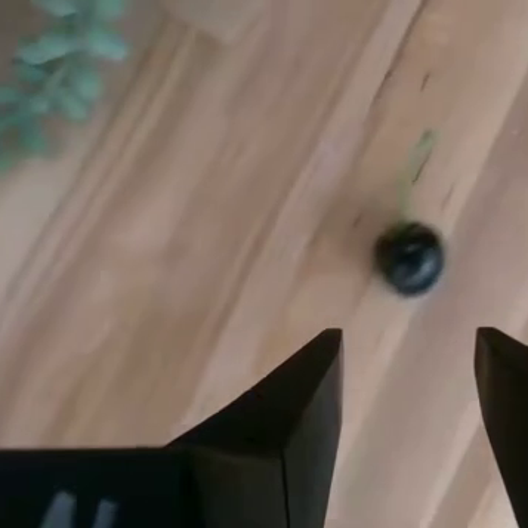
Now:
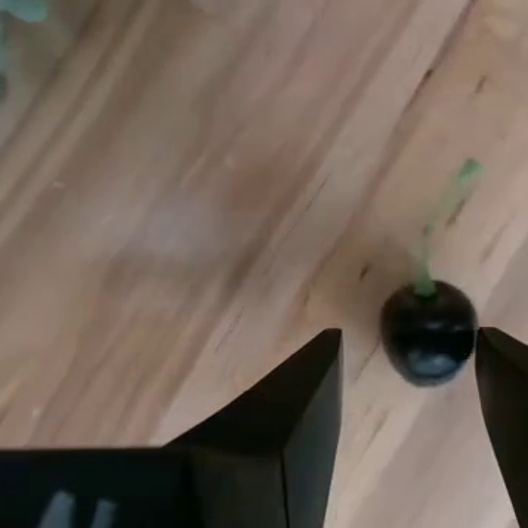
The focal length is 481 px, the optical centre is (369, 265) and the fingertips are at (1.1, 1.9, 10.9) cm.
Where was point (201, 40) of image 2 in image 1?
[224, 66]
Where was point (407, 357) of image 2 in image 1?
[393, 276]
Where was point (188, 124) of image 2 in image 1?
[218, 128]
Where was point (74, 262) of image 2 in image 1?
[138, 241]
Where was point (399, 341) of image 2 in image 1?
[386, 267]
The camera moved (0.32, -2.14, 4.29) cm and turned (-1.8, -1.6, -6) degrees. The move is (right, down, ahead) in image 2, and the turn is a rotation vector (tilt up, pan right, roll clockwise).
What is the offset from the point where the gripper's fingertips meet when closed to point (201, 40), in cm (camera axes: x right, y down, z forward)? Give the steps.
Match in image 1: (224, 66)
Lens distortion: small
With the camera's turn undone = (224, 66) rotated by (1.8, 1.6, 6) degrees = (259, 36)
Disparity in x = 259 − 201 = 58 px
Pixels from centre = 259 − 369 = -110 px
Depth = (focal length × move right − pixels from centre × move ahead) ÷ disparity = (481 × 0.32 − (-110) × 4.29) ÷ 58 = (153.92 − (-471.9)) ÷ 58 = 625.82 ÷ 58 = 10.8 cm
Right of the camera = (x − centre x) × depth ÷ focal length = (201 − 369) × 10.8 ÷ 481 = -3.8 cm
Down from the camera = (y − centre y) × depth ÷ focal length = (40 − 265) × 10.8 ÷ 481 = -5.1 cm
From the fingertips = (right, down, depth) − fingertips = (-3.8, -5.1, 10.8) − (1.1, 1.9, 10.9) = (-4.9, -7.0, -0.1) cm
Is that point where the fingertips would close? no
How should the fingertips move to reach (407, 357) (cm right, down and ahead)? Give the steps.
Match in image 1: (393, 276)
Lens distortion: small
With the camera's turn undone = (393, 276) rotated by (1.8, 1.6, 6) degrees = (406, 264)
Disparity in y = 264 − 357 = -93 px
Pixels from centre = 264 − 265 = -1 px
Depth = (focal length × move down − pixels from centre × move ahead) ÷ disparity = (481 × (-2.14) − (-1) × 4.29) ÷ (-93) = (-1029.34 − (-4.29)) ÷ (-93) = -1025.05 ÷ (-93) = 11.0 cm
Right of the camera = (x − centre x) × depth ÷ focal length = (407 − 369) × 11.0 ÷ 481 = 0.9 cm
Down from the camera = (y − centre y) × depth ÷ focal length = (357 − 265) × 11.0 ÷ 481 = 2.1 cm
From the fingertips = (right, down, depth) − fingertips = (0.9, 2.1, 11.0) − (1.1, 1.9, 10.9) = (-0.2, 0.2, 0.1) cm
Is that point where the fingertips would close? yes
